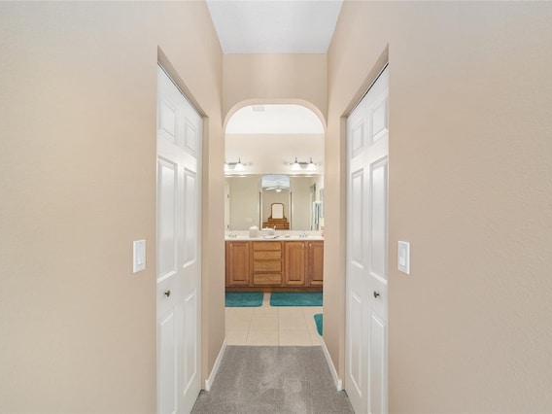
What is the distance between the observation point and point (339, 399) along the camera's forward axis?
1.92 m

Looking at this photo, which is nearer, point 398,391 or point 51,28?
point 51,28

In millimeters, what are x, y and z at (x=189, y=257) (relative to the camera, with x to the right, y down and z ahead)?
(-576, 331, 1785)

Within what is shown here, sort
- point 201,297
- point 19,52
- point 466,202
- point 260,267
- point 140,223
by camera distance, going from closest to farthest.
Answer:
1. point 19,52
2. point 466,202
3. point 140,223
4. point 201,297
5. point 260,267

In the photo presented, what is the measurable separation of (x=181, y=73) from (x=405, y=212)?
1328mm

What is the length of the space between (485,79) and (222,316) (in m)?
2.49

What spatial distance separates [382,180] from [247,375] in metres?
1.87

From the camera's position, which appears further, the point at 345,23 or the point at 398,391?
the point at 345,23

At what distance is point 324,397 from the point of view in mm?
1934

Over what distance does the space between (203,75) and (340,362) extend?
7.56 ft

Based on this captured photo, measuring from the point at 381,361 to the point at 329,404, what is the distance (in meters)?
0.78

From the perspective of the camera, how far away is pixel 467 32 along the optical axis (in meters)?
0.69

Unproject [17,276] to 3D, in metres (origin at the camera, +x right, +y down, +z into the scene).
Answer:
(-0.54, 0.14, 0.56)

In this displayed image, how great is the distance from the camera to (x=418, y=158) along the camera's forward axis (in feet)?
3.12

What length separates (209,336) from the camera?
2.06 meters

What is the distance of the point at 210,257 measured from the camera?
210 centimetres

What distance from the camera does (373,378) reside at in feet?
4.87

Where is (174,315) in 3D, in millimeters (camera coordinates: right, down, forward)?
(-573, 611, 1522)

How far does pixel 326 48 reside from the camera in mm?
2416

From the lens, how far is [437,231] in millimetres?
833

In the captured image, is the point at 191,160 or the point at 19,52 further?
the point at 191,160

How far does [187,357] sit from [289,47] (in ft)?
8.33

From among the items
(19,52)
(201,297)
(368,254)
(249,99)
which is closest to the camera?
(19,52)
